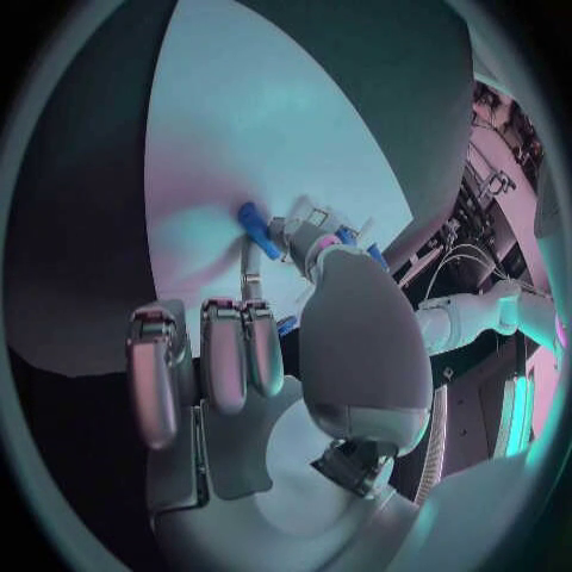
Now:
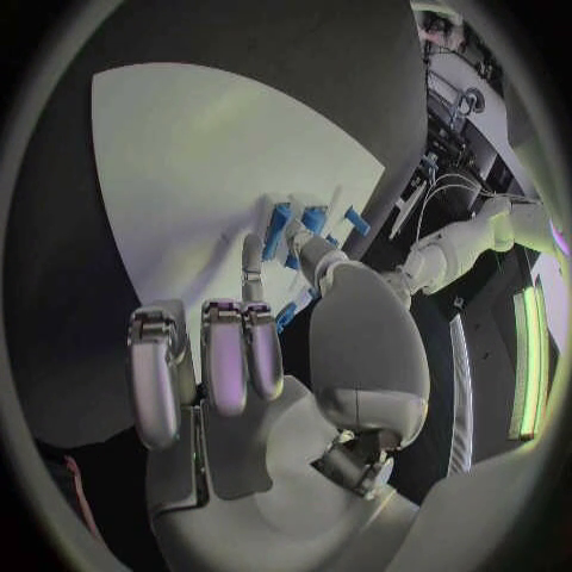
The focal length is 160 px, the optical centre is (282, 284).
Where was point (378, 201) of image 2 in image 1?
[397, 249]
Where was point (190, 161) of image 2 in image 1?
[246, 124]
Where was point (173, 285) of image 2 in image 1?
[187, 248]
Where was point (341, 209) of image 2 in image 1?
[367, 242]
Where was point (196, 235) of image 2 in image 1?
[226, 205]
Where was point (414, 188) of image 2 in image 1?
[429, 249]
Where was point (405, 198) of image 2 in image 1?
[420, 255]
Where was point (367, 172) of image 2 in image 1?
[397, 215]
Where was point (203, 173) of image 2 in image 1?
[254, 144]
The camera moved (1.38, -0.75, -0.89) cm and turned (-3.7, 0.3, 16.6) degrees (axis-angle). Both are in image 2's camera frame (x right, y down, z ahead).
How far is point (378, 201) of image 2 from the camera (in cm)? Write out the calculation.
In image 1: (397, 249)
Lens distortion: too large to triangulate
Estimated depth ≈ 36.6 cm
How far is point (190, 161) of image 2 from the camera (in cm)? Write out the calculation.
In image 1: (246, 124)
Lens distortion: too large to triangulate
Estimated depth ≈ 7.2 cm
